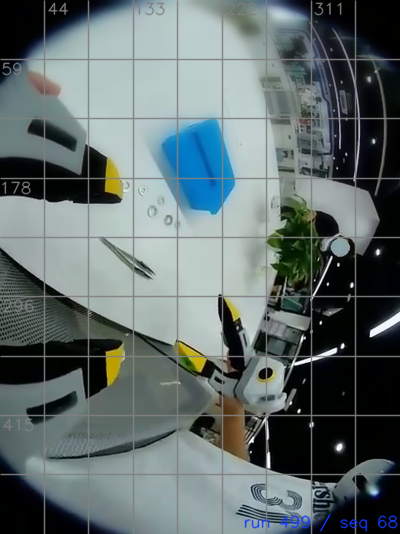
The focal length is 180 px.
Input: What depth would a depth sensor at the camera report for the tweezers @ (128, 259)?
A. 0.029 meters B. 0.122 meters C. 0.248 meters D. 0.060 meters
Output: C
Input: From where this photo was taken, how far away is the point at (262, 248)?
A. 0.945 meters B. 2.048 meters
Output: A
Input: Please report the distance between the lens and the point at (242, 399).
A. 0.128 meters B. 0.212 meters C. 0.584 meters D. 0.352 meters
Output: B
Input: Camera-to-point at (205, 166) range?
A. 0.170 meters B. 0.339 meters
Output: B
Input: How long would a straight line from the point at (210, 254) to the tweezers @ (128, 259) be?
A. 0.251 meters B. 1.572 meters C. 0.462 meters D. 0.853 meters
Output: A
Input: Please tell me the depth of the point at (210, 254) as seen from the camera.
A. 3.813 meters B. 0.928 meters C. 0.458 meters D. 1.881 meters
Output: C
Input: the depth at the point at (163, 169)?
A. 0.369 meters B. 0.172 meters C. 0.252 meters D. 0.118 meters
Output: C
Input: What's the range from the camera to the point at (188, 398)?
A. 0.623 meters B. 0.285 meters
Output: B
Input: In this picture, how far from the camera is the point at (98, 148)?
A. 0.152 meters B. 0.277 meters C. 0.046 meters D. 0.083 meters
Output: A
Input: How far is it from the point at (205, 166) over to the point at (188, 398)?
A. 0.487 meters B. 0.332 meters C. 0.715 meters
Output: A
